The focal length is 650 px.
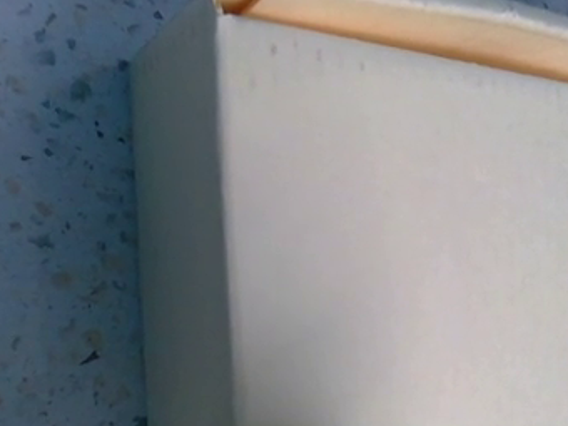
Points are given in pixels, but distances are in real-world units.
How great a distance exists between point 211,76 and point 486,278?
0.183ft

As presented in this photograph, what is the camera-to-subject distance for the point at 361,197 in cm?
9.3

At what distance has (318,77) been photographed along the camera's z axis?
91 millimetres

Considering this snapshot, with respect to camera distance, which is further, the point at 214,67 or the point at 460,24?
the point at 460,24

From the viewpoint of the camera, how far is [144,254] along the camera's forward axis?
0.356 feet

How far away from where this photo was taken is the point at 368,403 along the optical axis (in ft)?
0.30

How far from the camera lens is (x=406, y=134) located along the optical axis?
0.10 meters

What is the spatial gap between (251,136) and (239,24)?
14mm

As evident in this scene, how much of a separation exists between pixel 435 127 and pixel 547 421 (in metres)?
0.06

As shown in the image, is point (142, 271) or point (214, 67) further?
point (142, 271)

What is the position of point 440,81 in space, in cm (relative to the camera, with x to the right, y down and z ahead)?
(2.4, -2.0, 10.4)

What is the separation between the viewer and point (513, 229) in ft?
0.37

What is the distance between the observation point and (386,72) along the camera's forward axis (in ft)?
0.32

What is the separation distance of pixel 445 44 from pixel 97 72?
0.187 ft

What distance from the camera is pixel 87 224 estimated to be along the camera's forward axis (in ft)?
0.35

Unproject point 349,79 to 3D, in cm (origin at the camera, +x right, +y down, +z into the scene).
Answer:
(0.9, -1.8, 9.4)

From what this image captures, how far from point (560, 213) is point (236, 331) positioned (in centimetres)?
7.0

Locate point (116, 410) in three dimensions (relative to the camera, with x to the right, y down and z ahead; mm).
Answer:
(-29, 34, 108)

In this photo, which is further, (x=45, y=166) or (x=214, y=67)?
(x=45, y=166)

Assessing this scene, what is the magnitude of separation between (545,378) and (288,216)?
0.06m

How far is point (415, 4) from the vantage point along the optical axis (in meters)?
0.10
